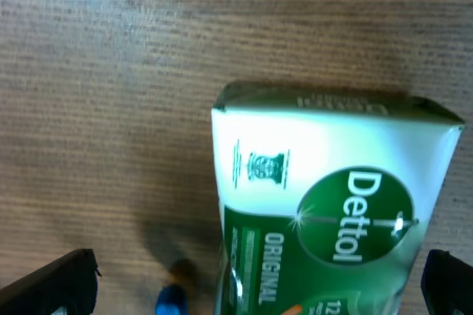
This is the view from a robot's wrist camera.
<question>What direction, left or right, puts the gripper in line with the green Dettol soap pack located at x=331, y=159?</question>
<answer>right</answer>
